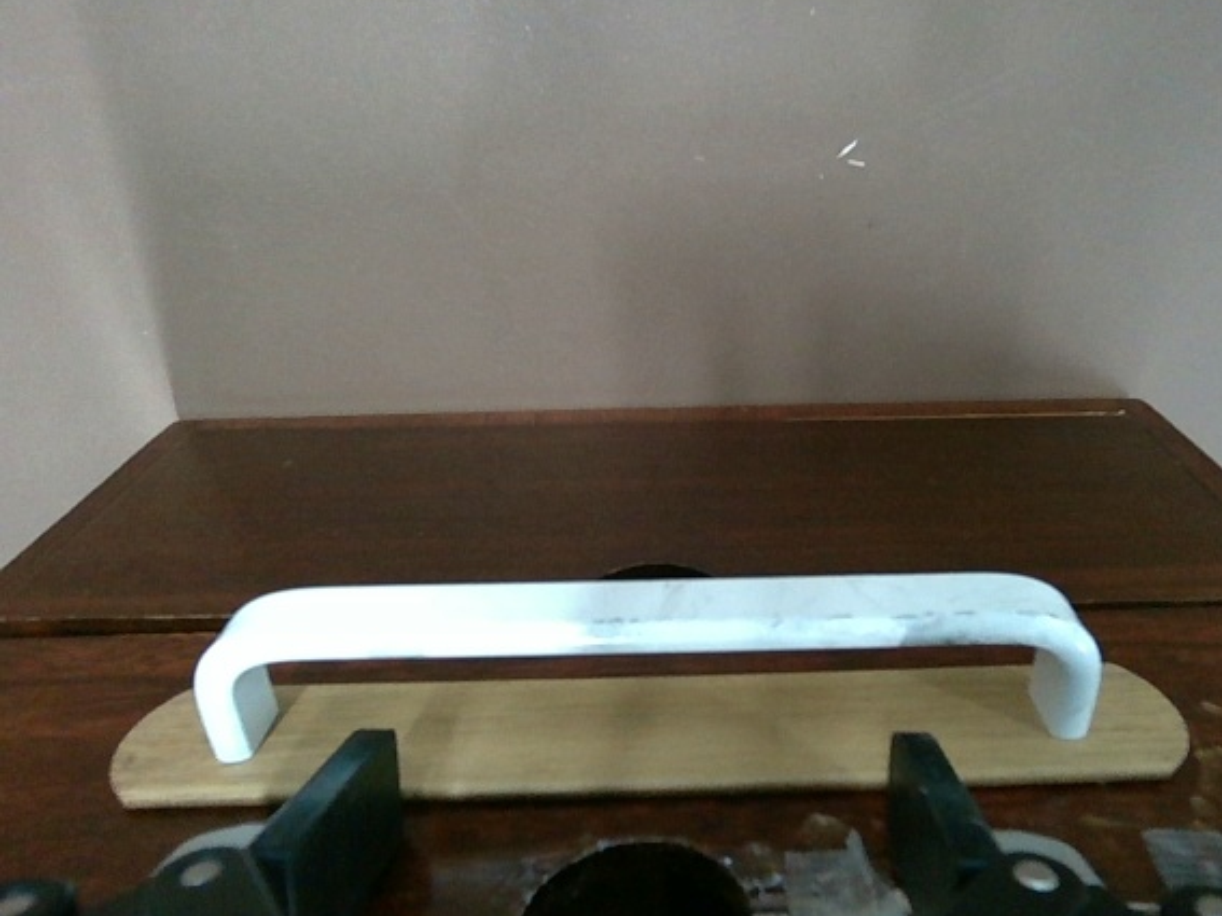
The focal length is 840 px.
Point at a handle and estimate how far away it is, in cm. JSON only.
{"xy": [889, 611], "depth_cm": 14.8}
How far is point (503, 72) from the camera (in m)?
0.248
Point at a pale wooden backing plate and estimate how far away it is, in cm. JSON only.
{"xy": [729, 733], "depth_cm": 16.4}
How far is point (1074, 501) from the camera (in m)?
0.248
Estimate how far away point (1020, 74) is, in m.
0.252
